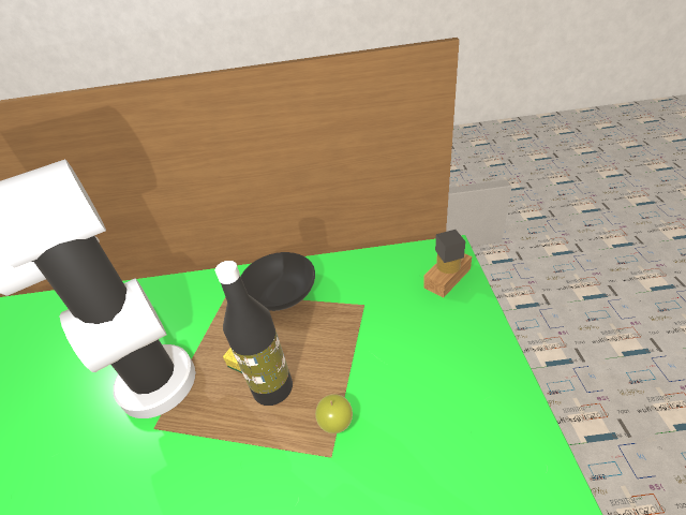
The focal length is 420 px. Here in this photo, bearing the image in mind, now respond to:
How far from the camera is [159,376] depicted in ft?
2.471

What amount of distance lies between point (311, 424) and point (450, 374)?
0.861 ft

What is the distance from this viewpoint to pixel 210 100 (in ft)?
3.211

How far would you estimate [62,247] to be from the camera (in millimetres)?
570

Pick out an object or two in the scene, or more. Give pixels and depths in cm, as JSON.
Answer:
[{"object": "block", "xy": [445, 280], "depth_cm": 89.0}, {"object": "cube", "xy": [450, 246], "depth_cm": 85.5}, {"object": "bowl", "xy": [279, 280], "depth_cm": 99.2}, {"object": "bottle", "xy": [253, 339], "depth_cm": 63.6}]

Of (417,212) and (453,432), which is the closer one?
(453,432)

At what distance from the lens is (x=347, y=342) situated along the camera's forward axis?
2.759 ft

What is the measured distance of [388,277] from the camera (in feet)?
3.181

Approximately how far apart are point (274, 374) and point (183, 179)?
0.639 m

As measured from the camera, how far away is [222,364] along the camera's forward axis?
2.736ft

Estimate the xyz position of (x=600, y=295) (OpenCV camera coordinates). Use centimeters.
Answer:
(118.0, 17.4, 193.6)

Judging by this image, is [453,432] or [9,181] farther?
[453,432]

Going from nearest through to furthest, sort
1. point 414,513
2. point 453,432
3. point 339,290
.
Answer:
point 414,513, point 453,432, point 339,290

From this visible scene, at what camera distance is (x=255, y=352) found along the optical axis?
2.148 feet

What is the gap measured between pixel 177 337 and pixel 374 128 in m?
0.673

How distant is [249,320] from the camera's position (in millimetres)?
626

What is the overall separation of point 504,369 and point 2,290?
81.3 cm

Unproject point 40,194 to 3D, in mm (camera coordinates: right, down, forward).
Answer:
(-382, -79, 533)
